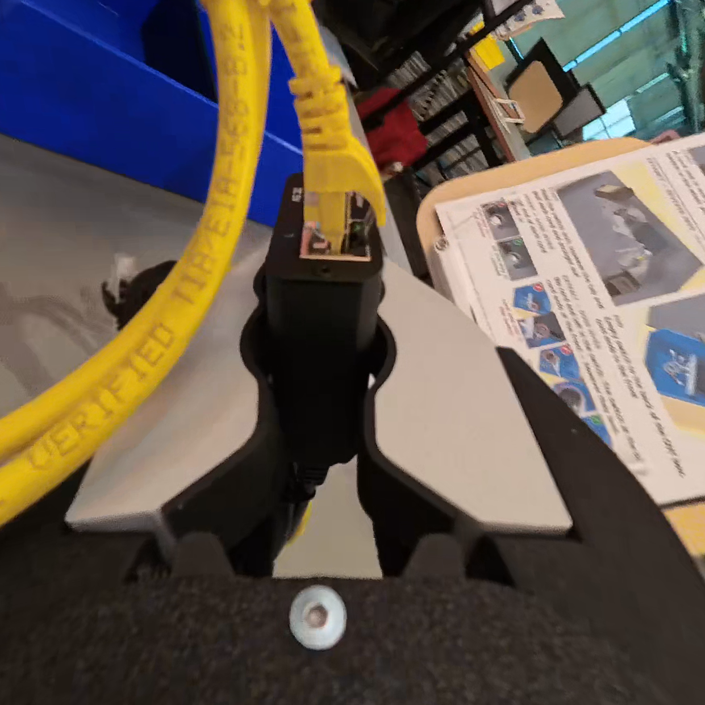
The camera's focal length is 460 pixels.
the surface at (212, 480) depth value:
6.8 cm
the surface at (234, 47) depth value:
5.9 cm
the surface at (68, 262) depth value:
26.7 cm
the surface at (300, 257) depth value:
8.3 cm
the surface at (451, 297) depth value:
39.4 cm
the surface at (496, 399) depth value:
8.5 cm
